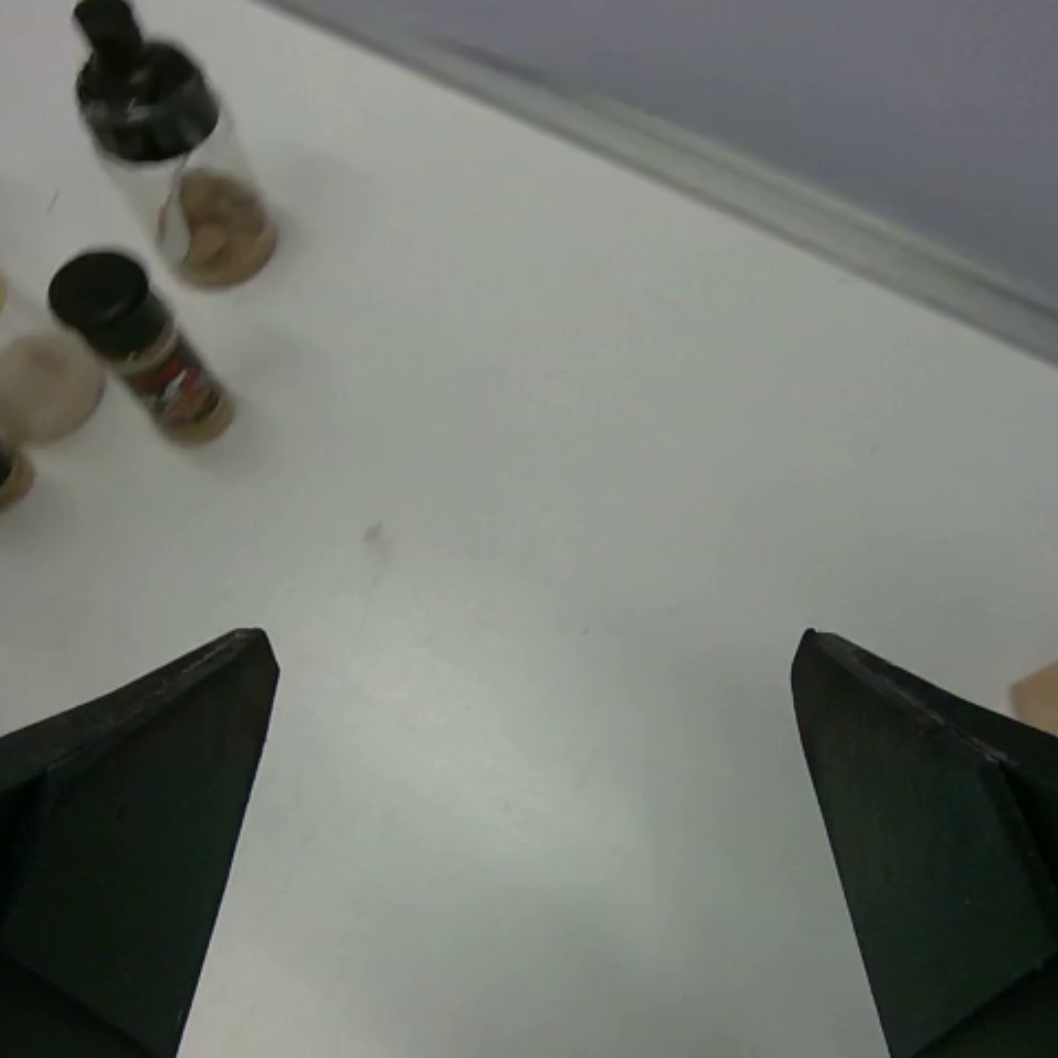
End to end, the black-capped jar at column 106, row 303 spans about 11 cm.
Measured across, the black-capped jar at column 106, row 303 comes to 3 cm.
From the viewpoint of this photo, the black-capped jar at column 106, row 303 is 34 cm away.
